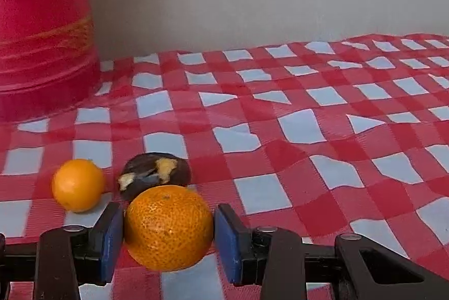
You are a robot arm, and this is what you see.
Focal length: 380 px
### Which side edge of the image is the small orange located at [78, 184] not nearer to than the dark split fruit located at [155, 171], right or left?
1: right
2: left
1

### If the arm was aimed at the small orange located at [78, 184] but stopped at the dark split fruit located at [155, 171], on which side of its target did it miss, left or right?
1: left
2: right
2

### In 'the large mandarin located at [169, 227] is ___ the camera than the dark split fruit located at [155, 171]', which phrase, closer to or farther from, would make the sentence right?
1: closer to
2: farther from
1

